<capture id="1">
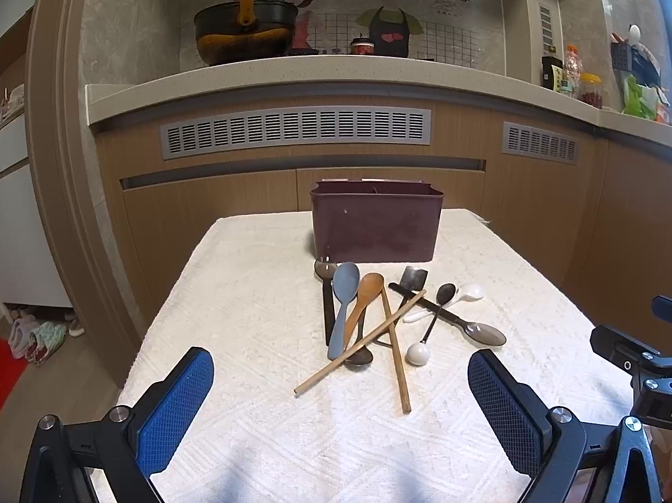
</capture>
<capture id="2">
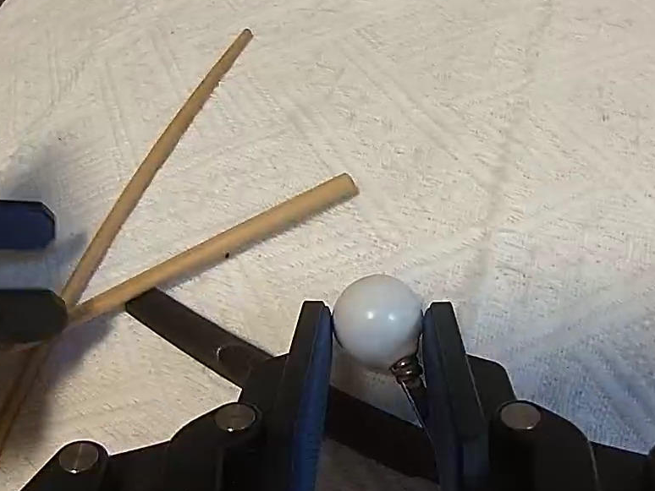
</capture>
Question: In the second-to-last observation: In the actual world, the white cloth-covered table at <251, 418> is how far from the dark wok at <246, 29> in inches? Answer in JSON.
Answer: {"answer_in": 32.1}

